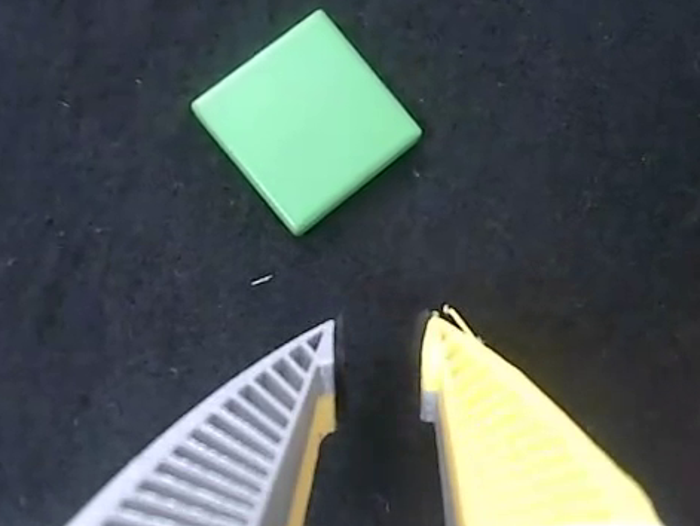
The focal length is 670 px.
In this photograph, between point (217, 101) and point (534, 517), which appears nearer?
point (534, 517)

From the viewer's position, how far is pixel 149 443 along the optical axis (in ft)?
0.471

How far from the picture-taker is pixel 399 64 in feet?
0.494

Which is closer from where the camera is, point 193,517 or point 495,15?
point 193,517

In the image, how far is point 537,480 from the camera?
9.2 cm

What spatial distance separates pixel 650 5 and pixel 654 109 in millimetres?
25

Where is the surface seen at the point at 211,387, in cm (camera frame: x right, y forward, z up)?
(-2.9, 14.4, -2.6)

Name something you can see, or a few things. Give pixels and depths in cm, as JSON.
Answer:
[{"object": "green square", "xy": [309, 118], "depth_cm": 14.2}]

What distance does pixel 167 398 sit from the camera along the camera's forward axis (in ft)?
0.473

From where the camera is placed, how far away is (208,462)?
9.5 cm

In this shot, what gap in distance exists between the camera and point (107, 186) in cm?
14.6

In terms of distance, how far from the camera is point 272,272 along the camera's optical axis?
0.481ft

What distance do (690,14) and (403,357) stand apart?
4.10 inches

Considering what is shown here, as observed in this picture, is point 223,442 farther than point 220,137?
No

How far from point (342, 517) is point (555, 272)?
7.0 centimetres

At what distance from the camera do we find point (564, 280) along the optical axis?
0.149 metres

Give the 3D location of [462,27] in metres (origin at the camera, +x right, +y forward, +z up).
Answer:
(0.026, 0.152, 0.054)
